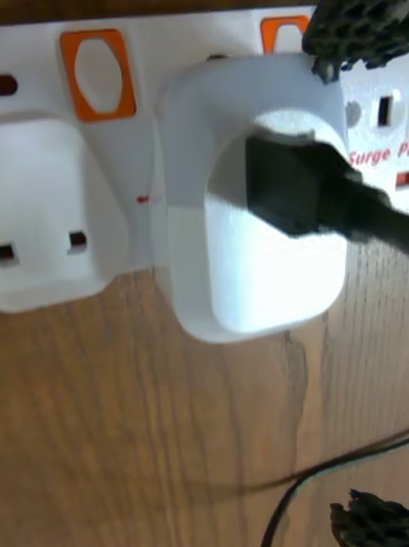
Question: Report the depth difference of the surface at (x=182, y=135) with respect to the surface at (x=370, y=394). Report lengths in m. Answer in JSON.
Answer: {"answer_m": -0.127}

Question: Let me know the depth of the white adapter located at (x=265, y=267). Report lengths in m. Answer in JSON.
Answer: {"answer_m": 0.107}

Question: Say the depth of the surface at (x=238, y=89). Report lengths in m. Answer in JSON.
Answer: {"answer_m": 0.094}

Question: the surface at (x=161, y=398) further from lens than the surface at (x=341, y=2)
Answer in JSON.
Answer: {"answer": true}

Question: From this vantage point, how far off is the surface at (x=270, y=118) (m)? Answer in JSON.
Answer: {"answer_m": 0.094}

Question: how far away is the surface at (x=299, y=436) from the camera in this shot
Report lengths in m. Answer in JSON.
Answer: {"answer_m": 0.218}

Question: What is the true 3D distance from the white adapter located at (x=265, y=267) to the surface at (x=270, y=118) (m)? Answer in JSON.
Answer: {"answer_m": 0.033}

